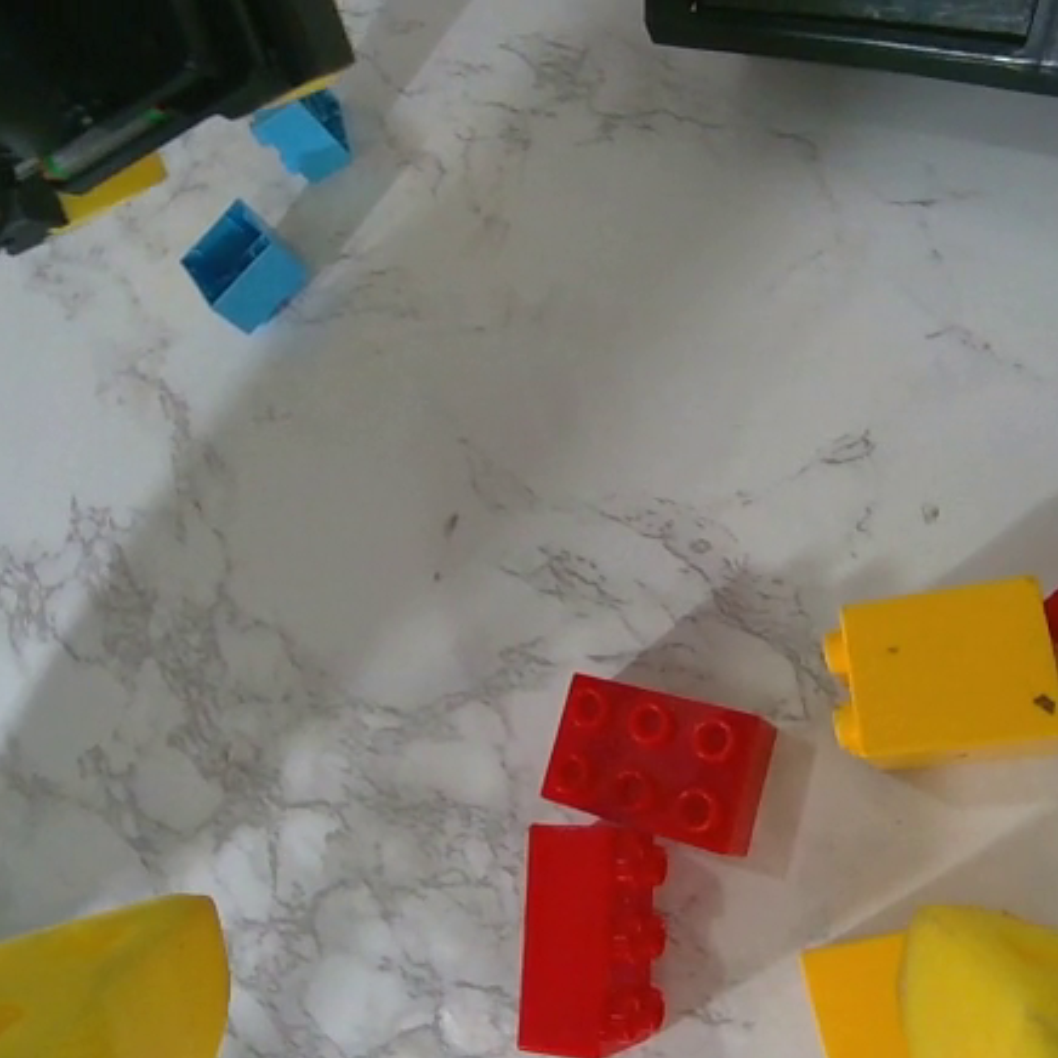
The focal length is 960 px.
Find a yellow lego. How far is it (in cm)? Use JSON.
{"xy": [947, 673], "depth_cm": 18.7}
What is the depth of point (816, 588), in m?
0.235
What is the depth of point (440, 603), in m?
0.281
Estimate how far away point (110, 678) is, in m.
0.332
